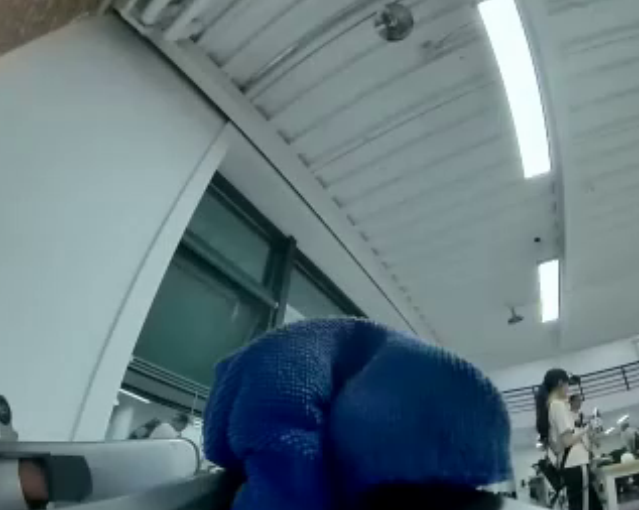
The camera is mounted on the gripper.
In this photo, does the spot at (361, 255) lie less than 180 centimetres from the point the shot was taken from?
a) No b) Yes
a)
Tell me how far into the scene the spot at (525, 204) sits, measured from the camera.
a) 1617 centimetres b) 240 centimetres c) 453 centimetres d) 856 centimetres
b)
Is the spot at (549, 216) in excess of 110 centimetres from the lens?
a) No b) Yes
b)
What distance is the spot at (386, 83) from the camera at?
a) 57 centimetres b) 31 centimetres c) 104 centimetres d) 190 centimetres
d)
